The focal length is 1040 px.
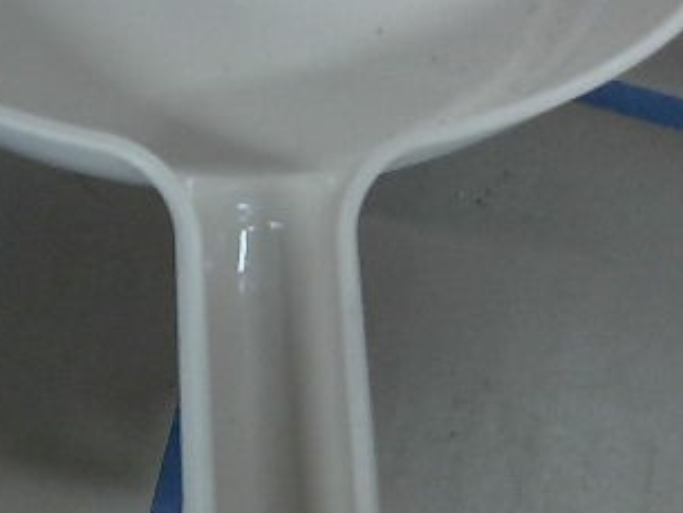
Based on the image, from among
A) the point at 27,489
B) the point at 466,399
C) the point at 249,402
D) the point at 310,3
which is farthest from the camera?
the point at 466,399

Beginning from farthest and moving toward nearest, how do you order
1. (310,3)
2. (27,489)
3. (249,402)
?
(27,489) > (310,3) > (249,402)

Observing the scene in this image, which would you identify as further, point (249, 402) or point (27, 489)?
point (27, 489)

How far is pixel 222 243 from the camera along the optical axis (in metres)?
0.16

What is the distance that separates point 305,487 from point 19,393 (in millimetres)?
187

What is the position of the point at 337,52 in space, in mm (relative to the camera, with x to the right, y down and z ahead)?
(-1, -43, 226)

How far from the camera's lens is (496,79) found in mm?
231

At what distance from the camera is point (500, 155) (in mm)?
341

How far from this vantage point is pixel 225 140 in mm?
221

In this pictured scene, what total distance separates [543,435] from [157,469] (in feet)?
0.41

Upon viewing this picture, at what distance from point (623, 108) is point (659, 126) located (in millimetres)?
13

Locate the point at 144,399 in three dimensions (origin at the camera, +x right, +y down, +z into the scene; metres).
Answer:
(-0.062, 0.045, 0.321)

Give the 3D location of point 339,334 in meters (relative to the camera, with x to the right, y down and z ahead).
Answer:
(0.000, 0.012, 0.157)

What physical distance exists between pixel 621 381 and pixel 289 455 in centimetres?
21.7

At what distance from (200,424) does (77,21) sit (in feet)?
0.35

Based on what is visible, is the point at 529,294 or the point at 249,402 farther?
the point at 529,294

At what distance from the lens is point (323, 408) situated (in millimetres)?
156

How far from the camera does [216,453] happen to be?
151mm

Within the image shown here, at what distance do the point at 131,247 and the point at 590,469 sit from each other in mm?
164

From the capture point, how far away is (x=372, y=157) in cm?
16.4

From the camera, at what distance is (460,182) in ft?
1.11

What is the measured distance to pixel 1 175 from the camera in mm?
314

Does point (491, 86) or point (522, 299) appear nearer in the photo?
point (491, 86)
